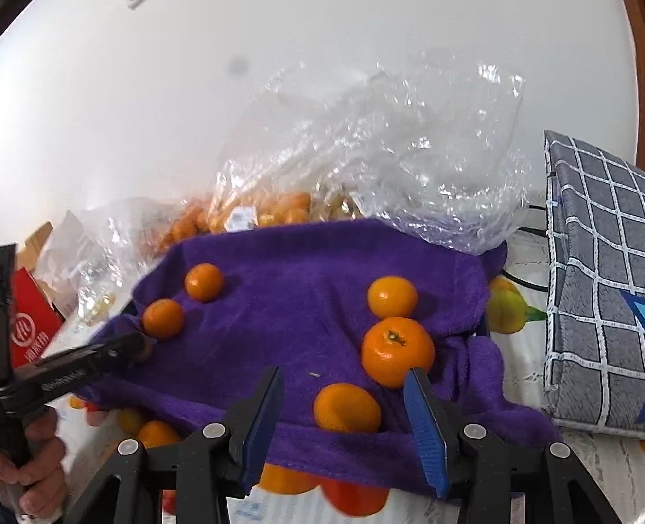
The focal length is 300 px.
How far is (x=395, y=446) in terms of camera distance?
0.349 feet

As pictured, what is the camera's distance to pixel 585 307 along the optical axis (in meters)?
0.149

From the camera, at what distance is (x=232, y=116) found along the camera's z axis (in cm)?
43.0

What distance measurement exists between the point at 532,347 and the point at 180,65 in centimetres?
59.9

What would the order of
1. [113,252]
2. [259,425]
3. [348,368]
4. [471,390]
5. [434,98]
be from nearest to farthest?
1. [259,425]
2. [471,390]
3. [348,368]
4. [434,98]
5. [113,252]

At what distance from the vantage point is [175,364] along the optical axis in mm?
223

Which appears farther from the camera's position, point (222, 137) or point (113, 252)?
point (222, 137)

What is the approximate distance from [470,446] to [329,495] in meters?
0.103

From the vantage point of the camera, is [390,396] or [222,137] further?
[222,137]

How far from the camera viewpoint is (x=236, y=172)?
41.5cm

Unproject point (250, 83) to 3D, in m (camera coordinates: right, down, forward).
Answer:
(-0.115, -0.277, 0.394)

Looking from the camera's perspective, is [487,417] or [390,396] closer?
[487,417]

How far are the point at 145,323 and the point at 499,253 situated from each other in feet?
1.061

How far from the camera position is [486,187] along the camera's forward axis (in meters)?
0.231

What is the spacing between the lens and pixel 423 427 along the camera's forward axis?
8.0 cm

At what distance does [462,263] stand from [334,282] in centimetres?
11.1

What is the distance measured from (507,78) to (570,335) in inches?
7.62

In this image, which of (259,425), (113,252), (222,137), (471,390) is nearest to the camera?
(259,425)

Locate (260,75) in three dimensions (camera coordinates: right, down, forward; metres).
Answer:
(-0.098, -0.285, 0.384)

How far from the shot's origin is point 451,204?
250 mm

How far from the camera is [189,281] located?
0.281 meters

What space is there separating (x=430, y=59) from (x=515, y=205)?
0.139 m

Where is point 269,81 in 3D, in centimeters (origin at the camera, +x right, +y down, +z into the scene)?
(-8.4, -27.4, 38.8)
